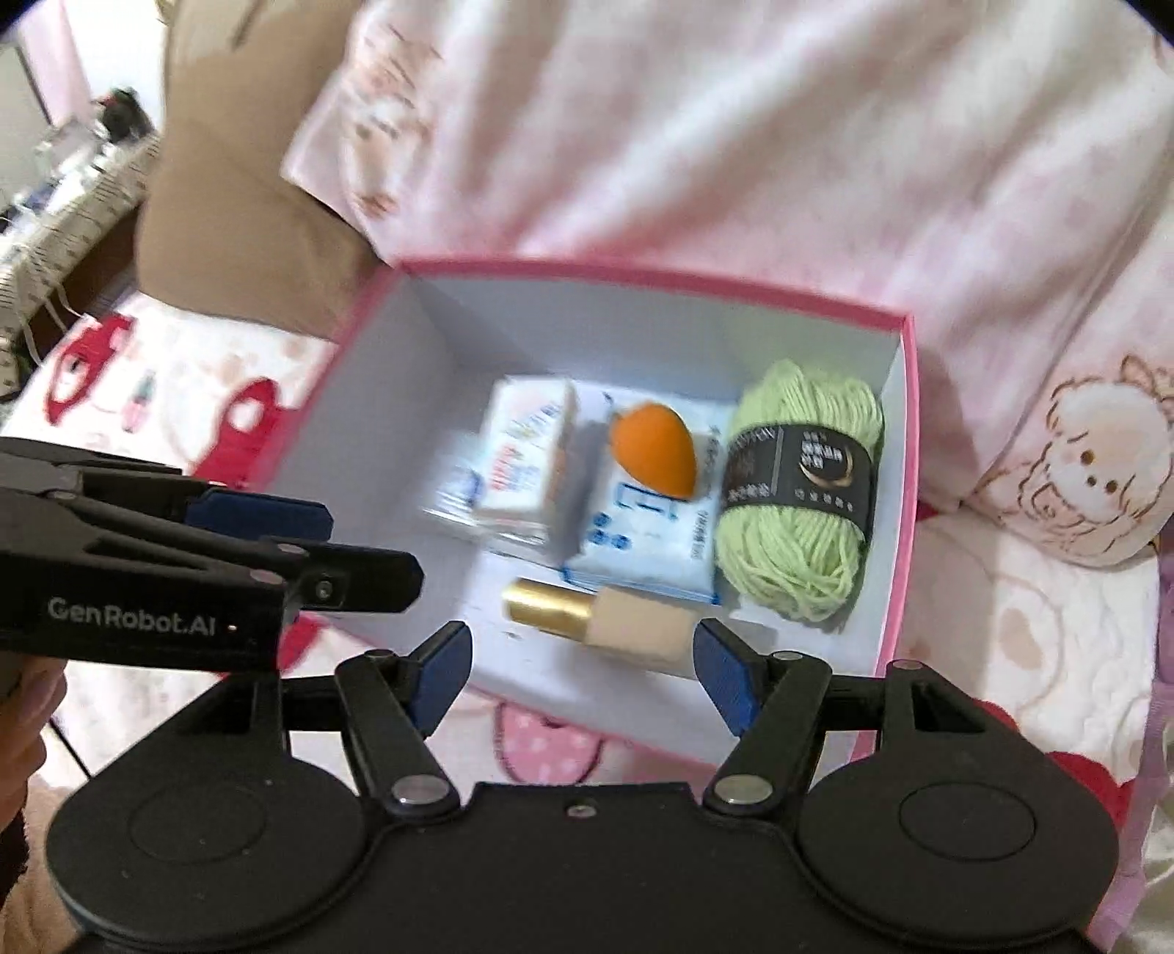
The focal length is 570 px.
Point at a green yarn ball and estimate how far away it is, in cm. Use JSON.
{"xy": [797, 561], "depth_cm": 20.5}
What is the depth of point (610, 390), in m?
0.325
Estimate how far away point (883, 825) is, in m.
0.050
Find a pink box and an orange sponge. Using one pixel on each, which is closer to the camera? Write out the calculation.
Pink box: at (434, 332), depth ≈ 31.3 cm
Orange sponge: at (650, 439), depth ≈ 26.2 cm
Compare the depths: 26.2 < 31.3
Closer: orange sponge
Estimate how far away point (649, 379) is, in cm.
30.9
